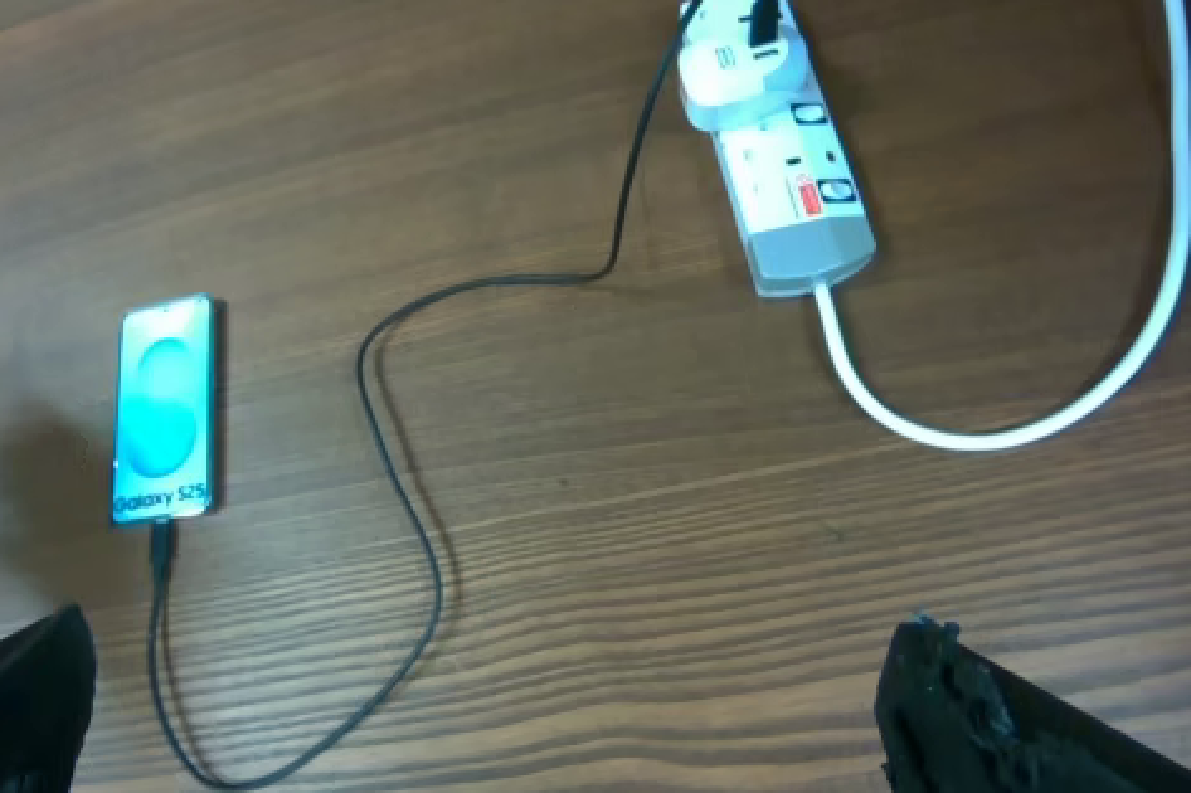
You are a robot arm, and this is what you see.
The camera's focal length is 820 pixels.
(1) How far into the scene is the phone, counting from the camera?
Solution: ~50.1 centimetres
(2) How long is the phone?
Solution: ~14.4 centimetres
